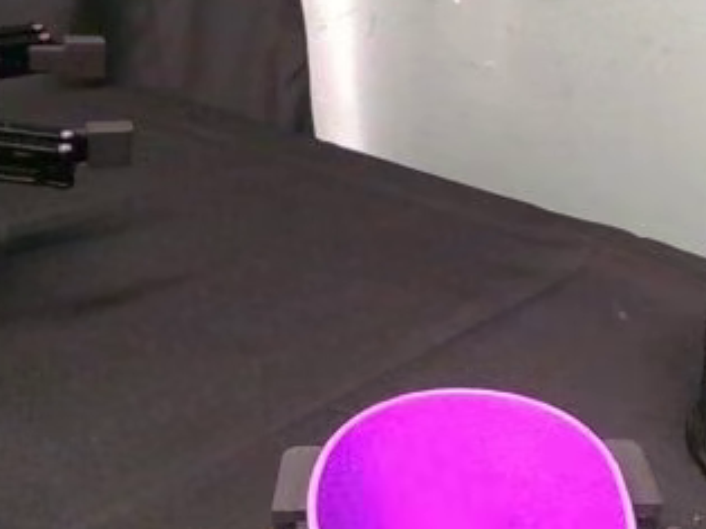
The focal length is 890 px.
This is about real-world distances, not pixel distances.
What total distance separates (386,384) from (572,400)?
0.242 feet

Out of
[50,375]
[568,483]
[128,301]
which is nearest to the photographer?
[568,483]

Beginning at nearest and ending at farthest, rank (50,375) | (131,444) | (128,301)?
(131,444)
(50,375)
(128,301)

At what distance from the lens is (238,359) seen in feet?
1.256

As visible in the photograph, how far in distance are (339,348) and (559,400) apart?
0.322 ft

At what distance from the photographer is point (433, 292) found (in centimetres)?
43.5

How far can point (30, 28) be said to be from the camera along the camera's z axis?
1.374 feet

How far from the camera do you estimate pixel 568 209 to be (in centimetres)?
89.4

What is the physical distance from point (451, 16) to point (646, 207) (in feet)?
0.965

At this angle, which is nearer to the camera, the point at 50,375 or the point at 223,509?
the point at 223,509

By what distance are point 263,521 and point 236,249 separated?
224 millimetres

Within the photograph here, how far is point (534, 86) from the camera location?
2.870 feet

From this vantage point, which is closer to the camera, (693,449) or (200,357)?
(693,449)

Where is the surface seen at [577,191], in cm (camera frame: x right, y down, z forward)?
(22.6, -7.4, 87.6)

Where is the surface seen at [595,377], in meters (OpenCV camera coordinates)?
(0.098, 0.045, 0.358)

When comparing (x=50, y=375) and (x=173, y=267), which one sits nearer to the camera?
(x=50, y=375)

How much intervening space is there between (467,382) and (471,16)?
63.2 centimetres

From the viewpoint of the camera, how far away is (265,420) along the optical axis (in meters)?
0.341

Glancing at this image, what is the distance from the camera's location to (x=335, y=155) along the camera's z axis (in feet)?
2.134

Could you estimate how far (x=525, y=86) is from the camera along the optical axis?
2.895 feet

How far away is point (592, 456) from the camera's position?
153mm

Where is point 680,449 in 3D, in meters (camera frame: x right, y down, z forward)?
(0.116, 0.065, 0.313)

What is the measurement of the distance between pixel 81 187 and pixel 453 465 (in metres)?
0.489
